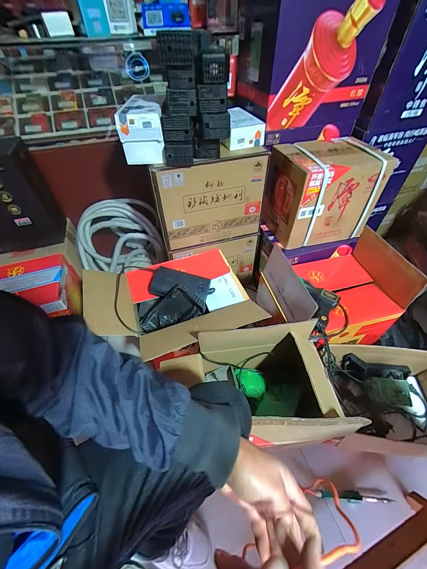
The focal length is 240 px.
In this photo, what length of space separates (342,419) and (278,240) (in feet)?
2.102

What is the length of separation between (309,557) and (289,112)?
97.6 cm

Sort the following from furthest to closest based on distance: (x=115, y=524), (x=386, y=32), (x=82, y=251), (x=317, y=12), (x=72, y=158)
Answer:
(x=82, y=251) → (x=72, y=158) → (x=386, y=32) → (x=317, y=12) → (x=115, y=524)

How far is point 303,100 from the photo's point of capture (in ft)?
2.501

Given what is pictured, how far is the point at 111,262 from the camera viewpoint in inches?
45.96

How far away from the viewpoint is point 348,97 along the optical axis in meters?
0.792

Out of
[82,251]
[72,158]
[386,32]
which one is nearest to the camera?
[386,32]

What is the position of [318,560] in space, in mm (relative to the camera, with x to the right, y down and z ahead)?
(83, 219, 192)

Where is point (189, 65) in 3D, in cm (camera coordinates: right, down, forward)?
(-5.6, -51.2, 56.6)

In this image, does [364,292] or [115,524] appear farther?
[364,292]

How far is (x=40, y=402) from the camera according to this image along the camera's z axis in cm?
25.9

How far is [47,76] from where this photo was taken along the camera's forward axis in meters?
0.928

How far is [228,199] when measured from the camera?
2.781 feet

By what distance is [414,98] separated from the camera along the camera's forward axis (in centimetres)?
80.1

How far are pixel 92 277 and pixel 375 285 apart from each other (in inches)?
38.25

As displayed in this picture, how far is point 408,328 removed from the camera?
103.6 cm

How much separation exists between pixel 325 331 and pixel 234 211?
51.3 centimetres

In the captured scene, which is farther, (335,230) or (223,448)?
(335,230)

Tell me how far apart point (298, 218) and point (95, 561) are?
34.29 inches

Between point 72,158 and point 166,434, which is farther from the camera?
point 72,158

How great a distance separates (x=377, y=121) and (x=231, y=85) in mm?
535

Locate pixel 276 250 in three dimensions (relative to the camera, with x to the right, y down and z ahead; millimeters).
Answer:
(210, -114, 807)

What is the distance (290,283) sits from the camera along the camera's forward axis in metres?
0.747
